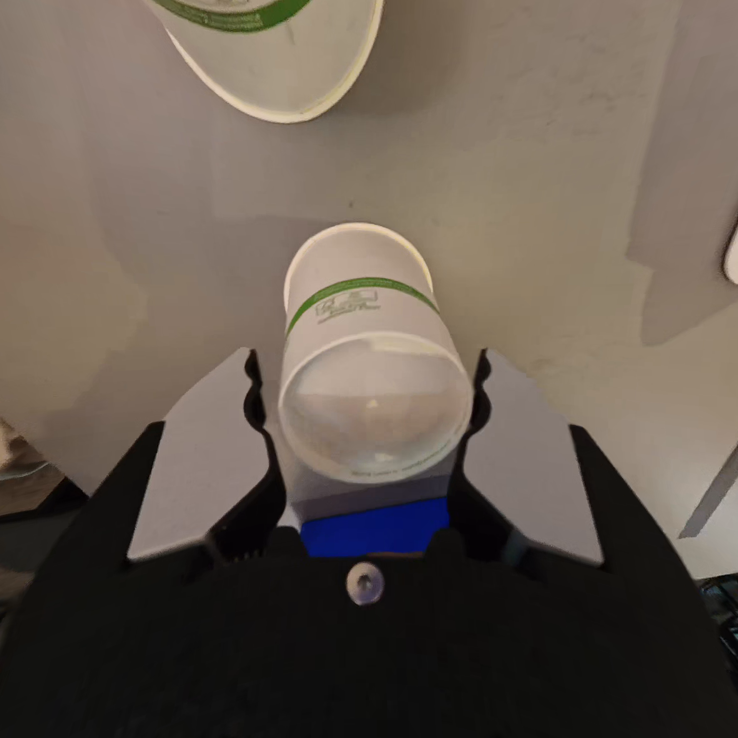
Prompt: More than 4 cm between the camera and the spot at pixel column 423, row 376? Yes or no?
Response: Yes

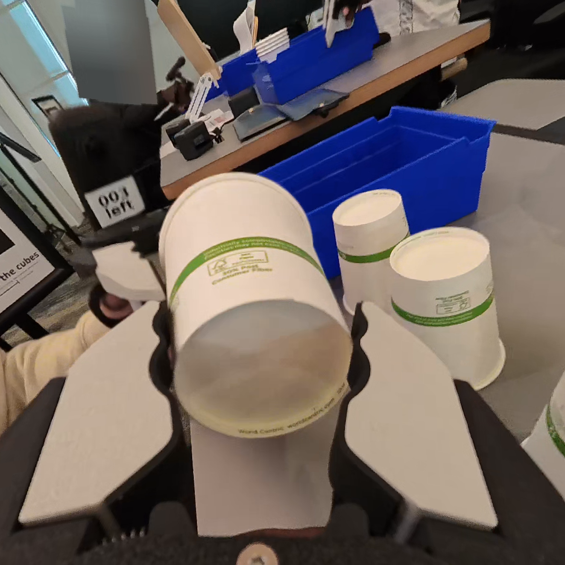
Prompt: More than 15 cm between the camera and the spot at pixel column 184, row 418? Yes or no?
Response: Yes

